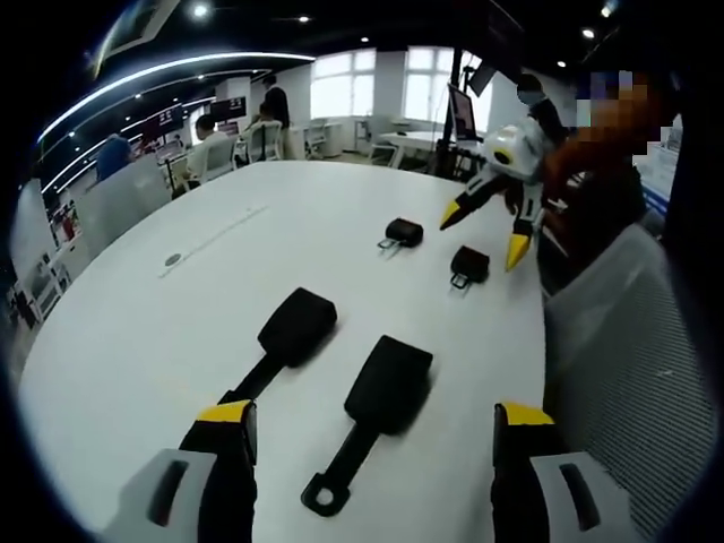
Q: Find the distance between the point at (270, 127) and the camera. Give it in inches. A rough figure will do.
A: Depth: 85 in.
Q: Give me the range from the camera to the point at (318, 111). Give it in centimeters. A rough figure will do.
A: Estimated at 394 cm.
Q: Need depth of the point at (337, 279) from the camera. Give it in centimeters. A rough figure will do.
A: It's about 30 cm away.
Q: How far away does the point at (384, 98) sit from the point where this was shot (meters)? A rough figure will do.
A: It's 3.35 m away.
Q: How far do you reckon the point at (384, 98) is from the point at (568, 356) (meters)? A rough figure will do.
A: Best guess: 4.74 m.
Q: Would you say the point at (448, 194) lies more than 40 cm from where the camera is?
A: Yes.
